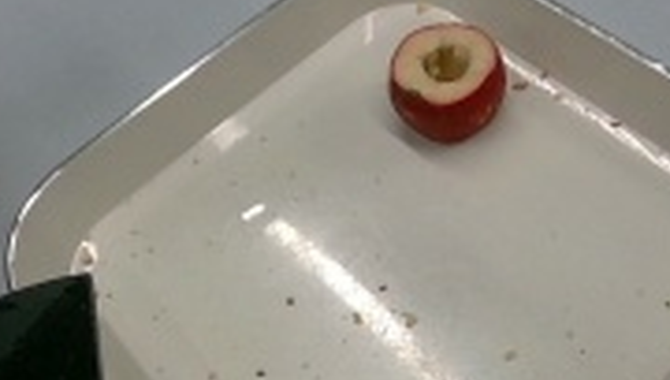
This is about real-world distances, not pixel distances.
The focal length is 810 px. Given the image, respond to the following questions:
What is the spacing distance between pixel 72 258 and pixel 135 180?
2.7 cm

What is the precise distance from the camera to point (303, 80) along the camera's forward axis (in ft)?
0.781

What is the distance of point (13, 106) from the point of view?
262mm

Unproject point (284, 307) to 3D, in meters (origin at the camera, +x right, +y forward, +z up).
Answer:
(-0.012, 0.196, -0.029)

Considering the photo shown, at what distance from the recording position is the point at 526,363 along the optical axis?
175 millimetres

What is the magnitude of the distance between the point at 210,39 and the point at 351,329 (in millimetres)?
115

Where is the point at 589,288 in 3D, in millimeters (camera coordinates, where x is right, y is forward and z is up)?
(58, 181, -23)

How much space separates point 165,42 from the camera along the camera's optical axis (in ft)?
0.866

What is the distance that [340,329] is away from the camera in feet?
0.621

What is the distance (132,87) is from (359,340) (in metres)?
0.117

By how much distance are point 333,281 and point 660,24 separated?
117 mm

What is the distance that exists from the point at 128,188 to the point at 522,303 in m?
0.113

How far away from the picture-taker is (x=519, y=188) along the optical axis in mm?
200

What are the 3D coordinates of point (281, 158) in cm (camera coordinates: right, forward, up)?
(-1.4, 22.3, 0.8)

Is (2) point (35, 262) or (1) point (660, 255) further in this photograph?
(2) point (35, 262)

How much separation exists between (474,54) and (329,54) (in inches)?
2.07

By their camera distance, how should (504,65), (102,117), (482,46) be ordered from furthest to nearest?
(102,117)
(504,65)
(482,46)

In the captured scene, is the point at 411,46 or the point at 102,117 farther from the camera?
the point at 102,117

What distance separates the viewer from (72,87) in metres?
0.261

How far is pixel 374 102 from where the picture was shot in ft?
0.743

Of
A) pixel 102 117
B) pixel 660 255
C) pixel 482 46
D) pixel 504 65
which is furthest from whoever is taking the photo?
pixel 102 117

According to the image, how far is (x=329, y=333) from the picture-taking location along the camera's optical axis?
18.9 cm

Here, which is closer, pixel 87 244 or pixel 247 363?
pixel 247 363
